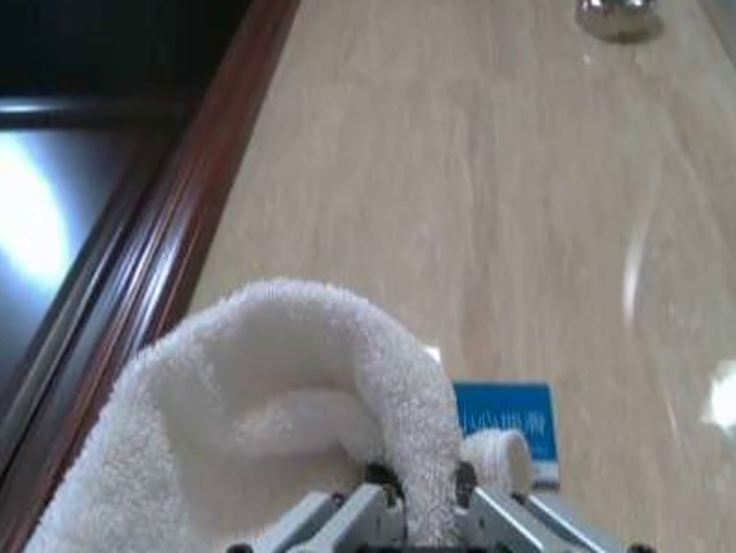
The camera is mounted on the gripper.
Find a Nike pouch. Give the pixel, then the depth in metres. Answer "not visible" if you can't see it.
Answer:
not visible
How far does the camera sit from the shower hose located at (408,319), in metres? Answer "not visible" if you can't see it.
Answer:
not visible
Find the towel. Give the pixel, then the depth in metres. Answer "not visible" if you can't see it.
Answer:
(226,439), 0.211 meters
